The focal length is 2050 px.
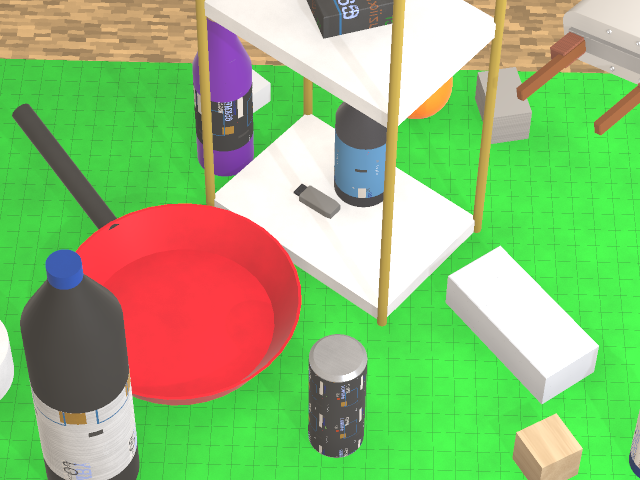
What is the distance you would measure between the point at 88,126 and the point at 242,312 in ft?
0.996

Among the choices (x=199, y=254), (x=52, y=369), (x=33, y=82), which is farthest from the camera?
(x=33, y=82)

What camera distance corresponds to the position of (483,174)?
2041 mm

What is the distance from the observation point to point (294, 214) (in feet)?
6.903

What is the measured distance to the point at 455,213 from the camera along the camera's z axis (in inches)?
82.94

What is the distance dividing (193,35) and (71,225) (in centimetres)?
132.7

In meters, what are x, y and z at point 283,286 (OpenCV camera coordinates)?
(-0.036, 0.046, 2.035)

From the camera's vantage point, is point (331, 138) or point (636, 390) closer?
point (636, 390)

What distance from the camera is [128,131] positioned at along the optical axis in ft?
7.208

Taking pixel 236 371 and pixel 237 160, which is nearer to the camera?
pixel 236 371

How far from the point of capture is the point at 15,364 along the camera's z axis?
6.580 feet

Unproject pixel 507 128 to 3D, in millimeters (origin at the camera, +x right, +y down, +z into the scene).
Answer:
(199, -118, 2175)

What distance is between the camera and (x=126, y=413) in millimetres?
1832

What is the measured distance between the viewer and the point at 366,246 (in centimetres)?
207.9

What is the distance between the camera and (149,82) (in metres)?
2.242

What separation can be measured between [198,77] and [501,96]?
337 millimetres

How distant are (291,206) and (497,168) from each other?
0.229 metres
